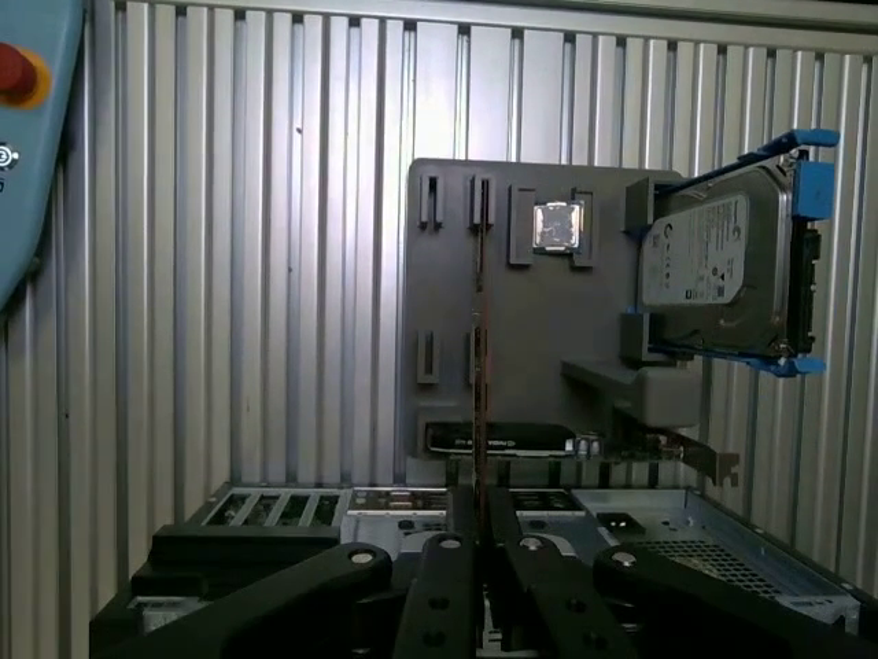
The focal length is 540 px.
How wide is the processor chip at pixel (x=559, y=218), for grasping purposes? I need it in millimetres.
33

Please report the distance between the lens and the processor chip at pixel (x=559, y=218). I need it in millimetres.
384

